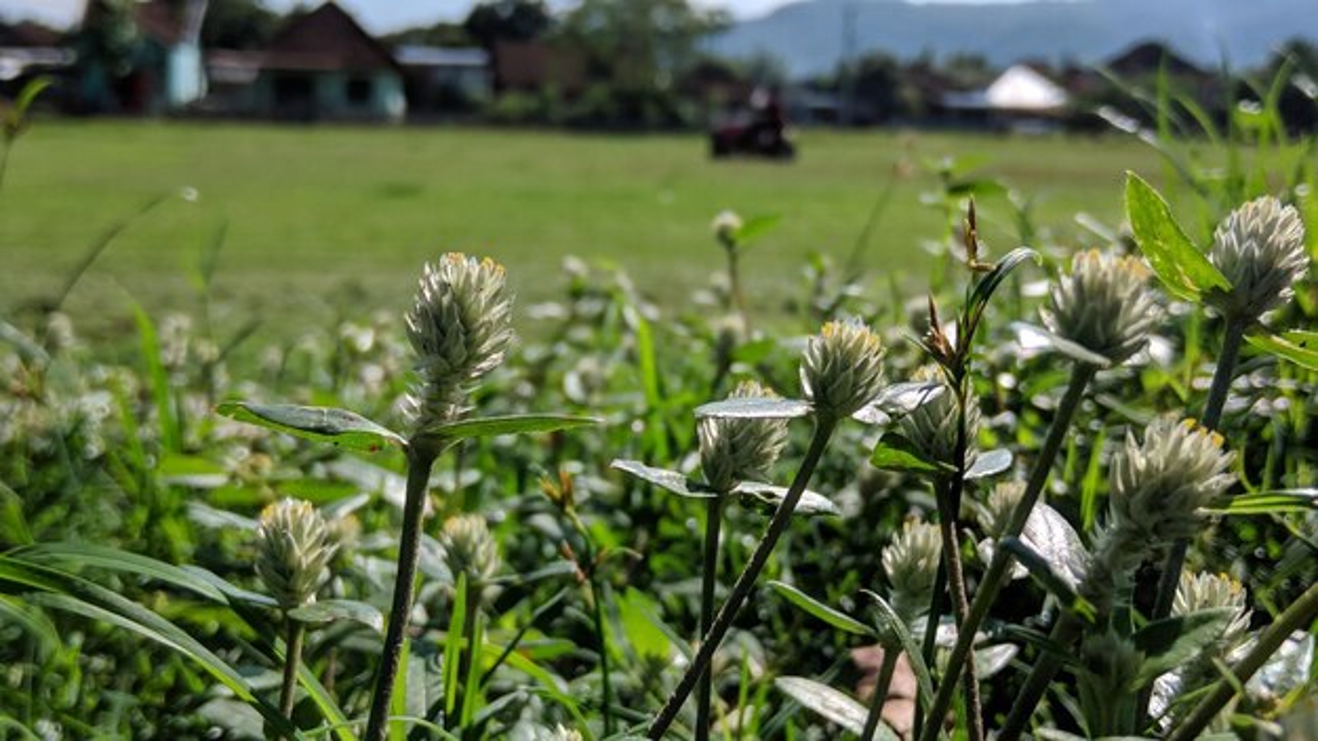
Give me the range from the camera to the hairy stem at (291, 664). Use cm.
Answer: approx. 41.5 cm
What's the camera depth reading for the green leaf at (316, 424)? Use cm.
Answer: approx. 36.2 cm
Assess if the spot at (1203, 481) is at a larger distance from the camera than the spot at (927, 573).
Answer: no
Find out if the green stalk at (1211, 424) is farther than 60 cm from the camera
Answer: no
What is the Euclidean distance between the flower head at (455, 333) and the green stalk at (1211, 424)? Use cm.
Answer: approx. 13.7 cm
How far back from the lens is the flower head at (455, 333)? Use cm.
Answer: approx. 36.0 cm
